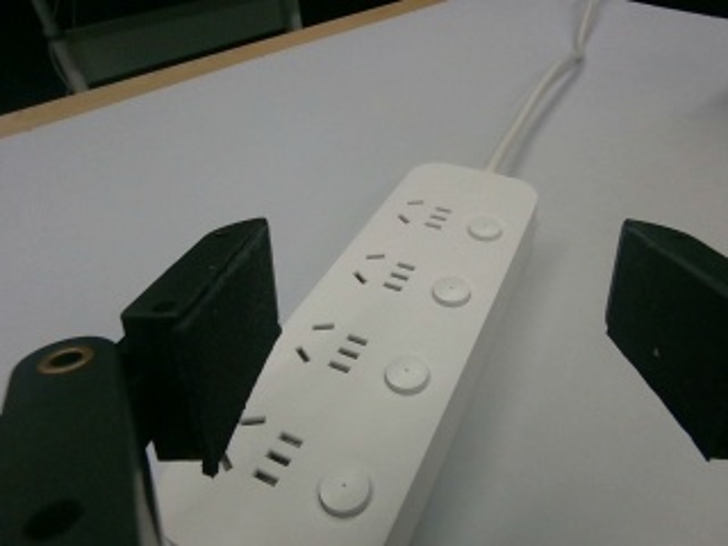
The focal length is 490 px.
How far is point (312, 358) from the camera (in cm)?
16.9
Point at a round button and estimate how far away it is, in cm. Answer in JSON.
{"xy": [344, 483], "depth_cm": 13.5}
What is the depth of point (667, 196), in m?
0.288
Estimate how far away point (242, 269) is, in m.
0.090
